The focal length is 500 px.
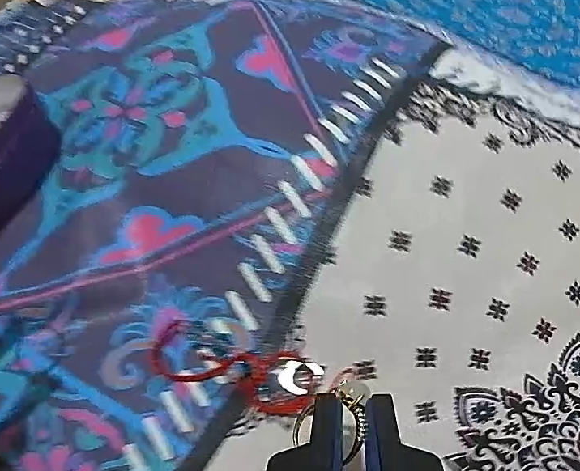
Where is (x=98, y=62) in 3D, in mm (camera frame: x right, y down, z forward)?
(-96, -87, 226)

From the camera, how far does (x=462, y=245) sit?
0.153 m

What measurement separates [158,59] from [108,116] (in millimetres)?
36

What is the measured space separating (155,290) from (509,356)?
0.379ft

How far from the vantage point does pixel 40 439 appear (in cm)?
13.3

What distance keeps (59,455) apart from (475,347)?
0.131 m

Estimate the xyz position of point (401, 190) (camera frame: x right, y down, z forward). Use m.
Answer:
(0.036, -0.015, 0.162)

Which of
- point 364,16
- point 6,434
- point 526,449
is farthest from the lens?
point 364,16

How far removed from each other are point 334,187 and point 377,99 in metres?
0.046

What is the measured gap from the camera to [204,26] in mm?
225

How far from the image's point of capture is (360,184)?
0.165 meters

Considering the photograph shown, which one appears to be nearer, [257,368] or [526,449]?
[526,449]

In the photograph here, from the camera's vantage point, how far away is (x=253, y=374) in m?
0.147

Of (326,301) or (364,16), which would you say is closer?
(326,301)

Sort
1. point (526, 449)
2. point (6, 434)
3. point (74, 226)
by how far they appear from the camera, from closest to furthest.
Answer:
point (526, 449) < point (6, 434) < point (74, 226)

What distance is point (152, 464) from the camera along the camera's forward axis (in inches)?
5.00

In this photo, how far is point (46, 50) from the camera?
24.7 cm

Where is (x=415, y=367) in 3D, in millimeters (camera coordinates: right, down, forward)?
(37, 39, 142)

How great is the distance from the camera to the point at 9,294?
16.5 centimetres

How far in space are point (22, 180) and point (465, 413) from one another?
7.38 inches

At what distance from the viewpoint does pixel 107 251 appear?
171 mm

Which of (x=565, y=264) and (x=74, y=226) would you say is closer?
(x=565, y=264)
